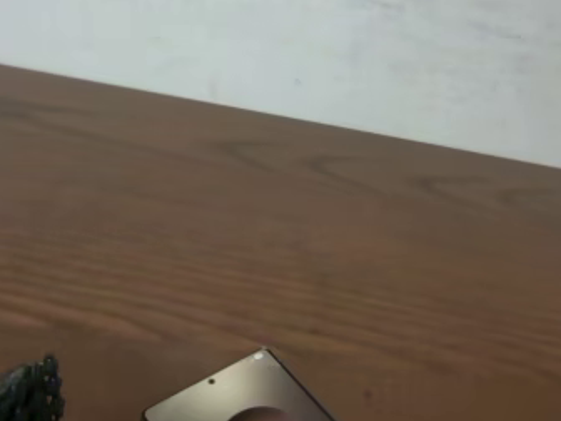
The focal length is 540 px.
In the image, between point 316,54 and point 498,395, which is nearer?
point 498,395

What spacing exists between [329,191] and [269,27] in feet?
0.64

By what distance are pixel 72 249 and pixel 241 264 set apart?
0.361 feet

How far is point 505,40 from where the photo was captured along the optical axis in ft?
1.84

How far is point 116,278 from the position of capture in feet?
1.16

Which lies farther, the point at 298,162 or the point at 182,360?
the point at 298,162

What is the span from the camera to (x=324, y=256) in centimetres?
41.0

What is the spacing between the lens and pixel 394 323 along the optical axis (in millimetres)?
360

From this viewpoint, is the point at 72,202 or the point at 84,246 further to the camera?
the point at 72,202

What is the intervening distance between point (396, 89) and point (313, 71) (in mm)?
95

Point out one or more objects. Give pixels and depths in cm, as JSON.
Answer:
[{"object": "plain off-white wall", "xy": [470, 20], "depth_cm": 55.1}]

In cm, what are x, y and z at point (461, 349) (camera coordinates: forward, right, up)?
(34.7, 12.0, -9.2)

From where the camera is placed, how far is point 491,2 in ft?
1.77

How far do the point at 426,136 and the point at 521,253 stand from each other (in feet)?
0.69

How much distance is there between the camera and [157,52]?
1.910ft

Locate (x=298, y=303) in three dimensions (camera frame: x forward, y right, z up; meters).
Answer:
(0.361, 0.013, -0.061)

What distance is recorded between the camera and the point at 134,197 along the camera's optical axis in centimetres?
43.3

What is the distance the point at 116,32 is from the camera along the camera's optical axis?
22.57 inches
